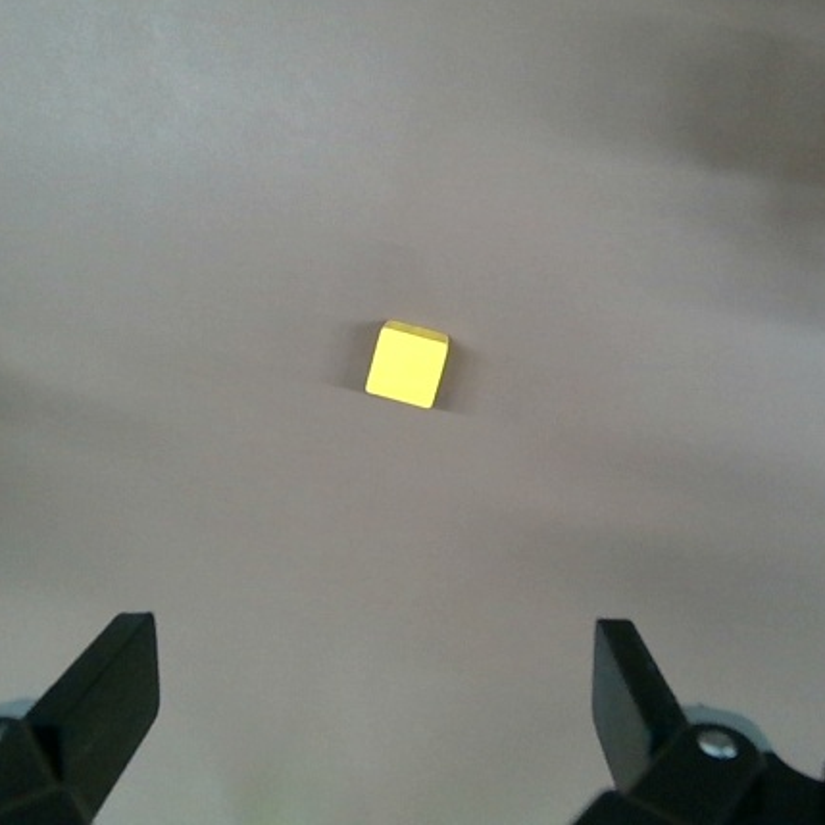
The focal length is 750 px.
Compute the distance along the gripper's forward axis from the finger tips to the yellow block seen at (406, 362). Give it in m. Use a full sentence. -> The approach depth from the fingertips to the yellow block seen at (406, 362) is about 0.38 m.
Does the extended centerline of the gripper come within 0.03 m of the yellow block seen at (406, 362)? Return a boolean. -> true
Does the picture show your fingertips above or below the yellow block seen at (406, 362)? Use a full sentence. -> The fingertips appear below the yellow block seen at (406, 362) in the picture.
